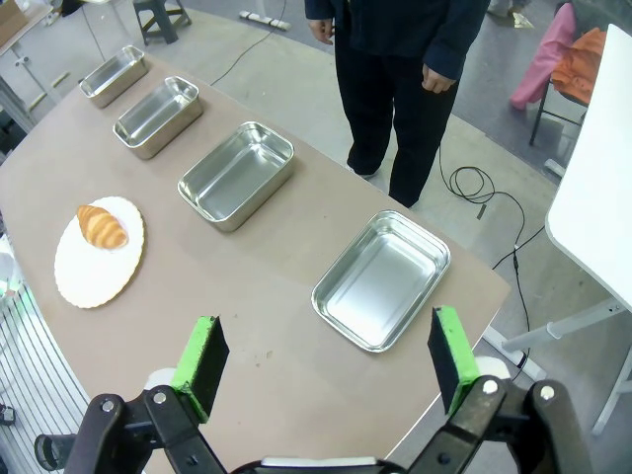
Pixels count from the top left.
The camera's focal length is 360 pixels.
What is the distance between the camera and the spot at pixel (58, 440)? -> 51.5 cm
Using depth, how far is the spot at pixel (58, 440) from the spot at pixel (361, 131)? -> 135.0 cm
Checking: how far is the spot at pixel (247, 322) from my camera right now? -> 51.4 cm
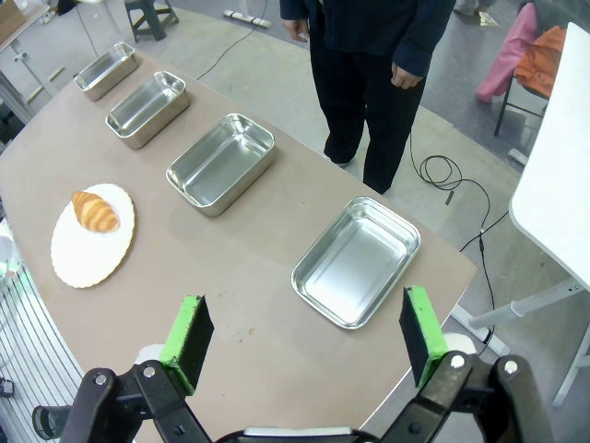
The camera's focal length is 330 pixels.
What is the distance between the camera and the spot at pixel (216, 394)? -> 45.6 cm
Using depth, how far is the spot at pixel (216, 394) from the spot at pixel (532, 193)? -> 67.7 cm
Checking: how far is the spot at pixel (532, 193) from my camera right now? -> 54.1 cm
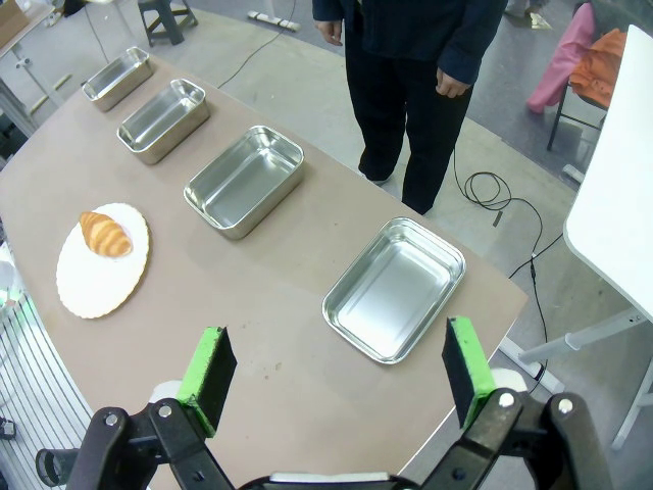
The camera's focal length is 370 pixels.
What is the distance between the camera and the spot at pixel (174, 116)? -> 70.7 cm
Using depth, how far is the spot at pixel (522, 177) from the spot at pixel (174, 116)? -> 156.0 cm
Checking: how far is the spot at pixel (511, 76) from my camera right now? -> 189.2 cm
